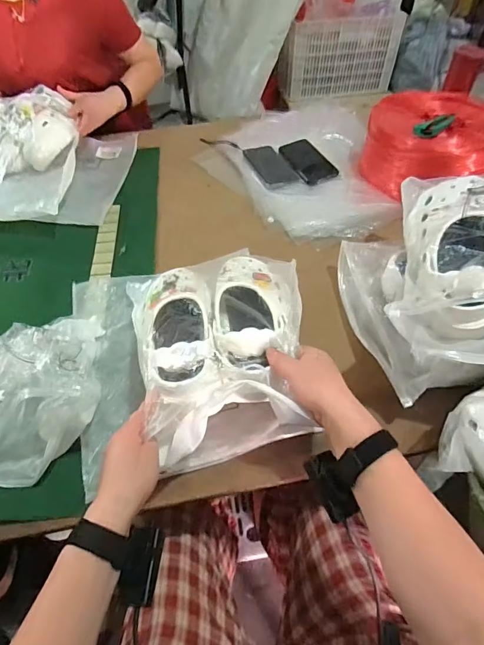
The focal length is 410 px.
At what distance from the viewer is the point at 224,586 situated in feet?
2.016

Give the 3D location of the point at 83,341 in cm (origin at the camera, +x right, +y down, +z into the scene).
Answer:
(-23.2, 2.7, 59.8)

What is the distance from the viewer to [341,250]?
2.276ft

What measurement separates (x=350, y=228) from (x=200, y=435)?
51.1cm

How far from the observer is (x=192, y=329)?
521mm

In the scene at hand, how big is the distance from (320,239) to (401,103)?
13.89 inches

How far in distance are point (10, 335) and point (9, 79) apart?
0.748 m

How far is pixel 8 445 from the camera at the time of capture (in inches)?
21.41

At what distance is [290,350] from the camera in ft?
1.649

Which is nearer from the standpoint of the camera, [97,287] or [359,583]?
[359,583]

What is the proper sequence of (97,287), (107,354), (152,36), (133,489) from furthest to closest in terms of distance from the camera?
1. (152,36)
2. (97,287)
3. (107,354)
4. (133,489)

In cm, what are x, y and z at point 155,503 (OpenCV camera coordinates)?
(-10.7, 22.4, 50.5)

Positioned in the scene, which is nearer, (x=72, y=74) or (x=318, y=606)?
(x=318, y=606)

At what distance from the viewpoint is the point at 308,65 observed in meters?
1.997

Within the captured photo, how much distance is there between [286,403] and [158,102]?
2270mm

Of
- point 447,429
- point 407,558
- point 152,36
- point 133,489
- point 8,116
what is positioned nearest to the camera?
point 407,558

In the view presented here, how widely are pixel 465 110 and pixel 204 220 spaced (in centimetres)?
55.3

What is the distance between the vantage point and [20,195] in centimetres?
83.9

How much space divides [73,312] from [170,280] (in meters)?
0.190

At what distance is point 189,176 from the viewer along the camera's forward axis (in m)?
0.911

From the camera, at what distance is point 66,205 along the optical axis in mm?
840

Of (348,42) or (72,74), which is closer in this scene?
(72,74)

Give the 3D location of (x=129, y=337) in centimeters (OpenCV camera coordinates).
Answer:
(-18.3, 2.4, 66.1)
